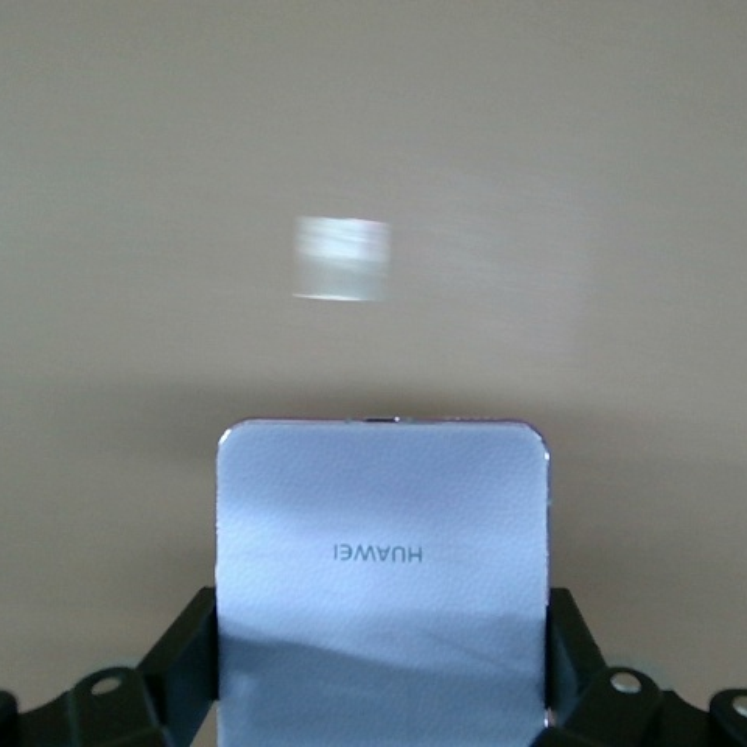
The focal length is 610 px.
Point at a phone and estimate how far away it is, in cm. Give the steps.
Position in the image: (383, 543)
Edge pixels: (217, 582), (547, 582)
Size in the image = 547 - 217 = 330 px
Actual size ≈ 7.2 cm
Depth = focal length * actual size / size in the image = 610 * 7.2 / 330 = 13.3 cm
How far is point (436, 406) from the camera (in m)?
0.231
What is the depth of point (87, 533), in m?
0.236
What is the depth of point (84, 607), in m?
0.238
